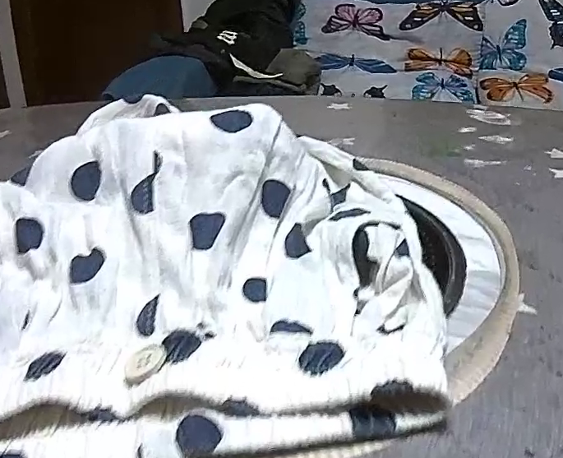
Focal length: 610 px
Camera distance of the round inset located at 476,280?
11.1 inches
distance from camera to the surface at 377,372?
8.4 inches
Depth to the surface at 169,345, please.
9.5 inches
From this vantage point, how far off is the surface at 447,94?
68.3 inches
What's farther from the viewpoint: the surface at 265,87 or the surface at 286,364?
The surface at 265,87
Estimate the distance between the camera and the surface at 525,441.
7.4 inches
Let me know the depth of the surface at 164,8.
94.5 inches
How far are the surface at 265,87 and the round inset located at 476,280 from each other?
57.7 inches
